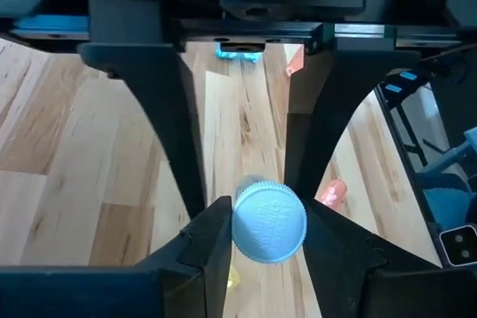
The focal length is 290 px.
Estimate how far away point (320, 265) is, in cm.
8.5
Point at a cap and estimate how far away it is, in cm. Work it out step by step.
Pixel: (269, 223)
Edge pixels: (269, 181), (269, 262)
Apparent size = 262 - 181 = 81 px
Physical size ~ 2.6 cm
Depth = focal length * physical size / apparent size = 290 * 2.6 / 81 = 9.3 cm
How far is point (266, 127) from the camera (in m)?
0.359
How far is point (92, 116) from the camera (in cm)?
27.3
